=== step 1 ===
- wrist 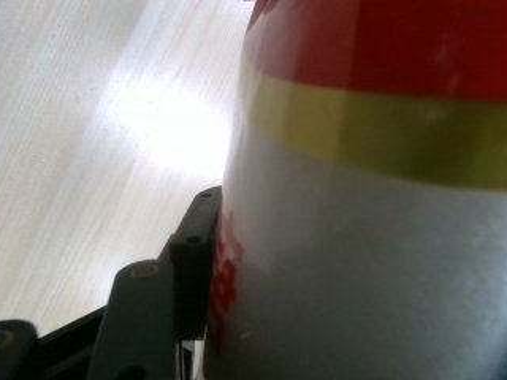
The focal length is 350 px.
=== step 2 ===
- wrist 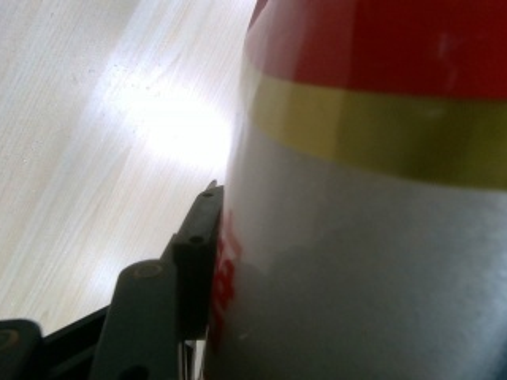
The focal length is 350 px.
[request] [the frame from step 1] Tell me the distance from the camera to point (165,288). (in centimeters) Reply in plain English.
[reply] Along the camera's viewing axis, point (165,288) is 7.0 cm out.
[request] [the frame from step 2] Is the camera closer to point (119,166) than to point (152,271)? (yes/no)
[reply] no
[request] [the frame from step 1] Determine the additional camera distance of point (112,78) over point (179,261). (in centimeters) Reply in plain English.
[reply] The offset in depth of point (112,78) relative to point (179,261) is 14.1 cm.
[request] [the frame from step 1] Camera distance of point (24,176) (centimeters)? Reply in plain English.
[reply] From the lens, point (24,176) is about 18.9 cm away.
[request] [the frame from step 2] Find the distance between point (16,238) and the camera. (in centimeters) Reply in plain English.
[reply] The distance between the lens and point (16,238) is 21.2 cm.
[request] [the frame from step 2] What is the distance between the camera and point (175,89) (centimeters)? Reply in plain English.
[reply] Point (175,89) sits 31.2 cm from the camera.
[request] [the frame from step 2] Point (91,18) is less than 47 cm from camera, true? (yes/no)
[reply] yes
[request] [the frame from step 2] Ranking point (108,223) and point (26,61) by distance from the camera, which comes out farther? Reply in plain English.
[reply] Of point (108,223) and point (26,61), the more distant from the viewpoint is point (108,223).
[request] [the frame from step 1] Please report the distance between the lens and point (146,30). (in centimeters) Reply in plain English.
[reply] The depth of point (146,30) is 23.5 cm.
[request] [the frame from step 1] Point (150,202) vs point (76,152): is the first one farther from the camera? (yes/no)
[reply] yes
